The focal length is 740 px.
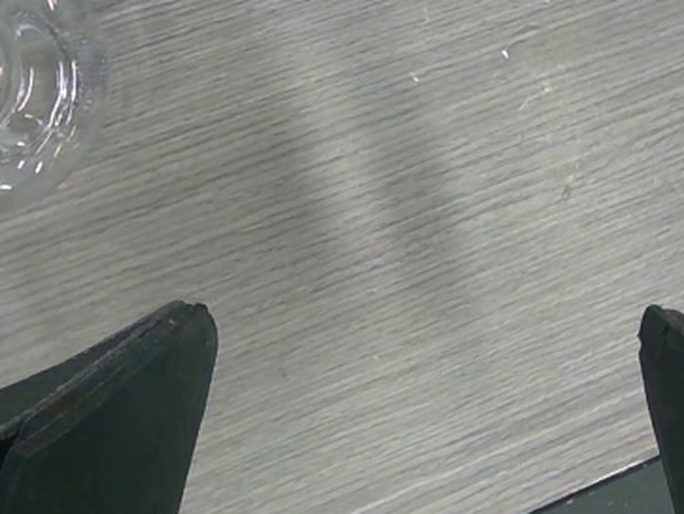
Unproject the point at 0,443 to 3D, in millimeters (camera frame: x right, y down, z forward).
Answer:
(-37, 20, 86)

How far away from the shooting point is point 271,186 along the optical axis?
0.26 metres

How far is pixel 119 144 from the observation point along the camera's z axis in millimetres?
257

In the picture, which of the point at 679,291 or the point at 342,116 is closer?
the point at 342,116

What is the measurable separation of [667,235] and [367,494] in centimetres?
15.3

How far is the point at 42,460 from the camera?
0.09 meters

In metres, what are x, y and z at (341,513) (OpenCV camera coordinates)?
(0.000, 0.096, 0.283)

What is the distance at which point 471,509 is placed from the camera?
0.29 meters

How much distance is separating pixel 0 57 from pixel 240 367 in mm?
126

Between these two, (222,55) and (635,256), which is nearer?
(222,55)

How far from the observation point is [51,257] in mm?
261

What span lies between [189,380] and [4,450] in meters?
0.06

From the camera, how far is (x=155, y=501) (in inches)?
4.96

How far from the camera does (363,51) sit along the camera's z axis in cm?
25.8

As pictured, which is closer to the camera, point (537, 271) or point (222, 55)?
point (222, 55)

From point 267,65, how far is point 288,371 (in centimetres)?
10.8

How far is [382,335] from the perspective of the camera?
274 millimetres

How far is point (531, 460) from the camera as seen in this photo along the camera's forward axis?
28.6 cm

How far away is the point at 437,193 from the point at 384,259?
0.101ft

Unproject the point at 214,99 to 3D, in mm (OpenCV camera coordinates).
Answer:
(-42, -53, 257)

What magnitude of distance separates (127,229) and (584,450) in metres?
0.19
